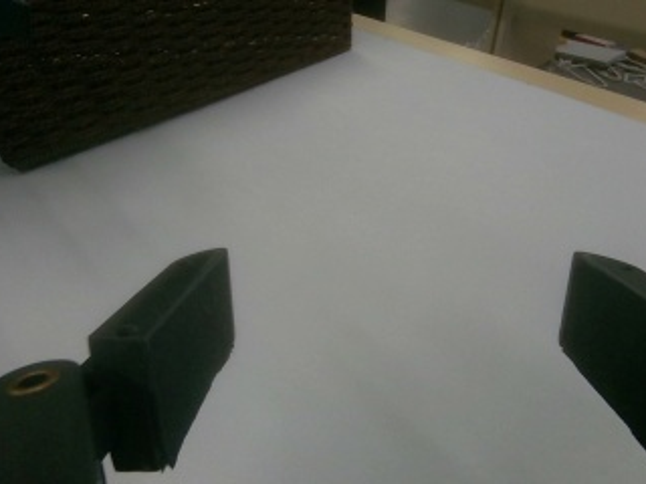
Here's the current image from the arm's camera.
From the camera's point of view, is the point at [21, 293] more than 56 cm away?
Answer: nope
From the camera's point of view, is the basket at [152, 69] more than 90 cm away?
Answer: nope
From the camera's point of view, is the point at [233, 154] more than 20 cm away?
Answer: yep
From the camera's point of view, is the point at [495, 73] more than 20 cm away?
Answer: yep
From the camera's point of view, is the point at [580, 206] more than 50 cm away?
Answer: nope
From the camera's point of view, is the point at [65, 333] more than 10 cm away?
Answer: yep
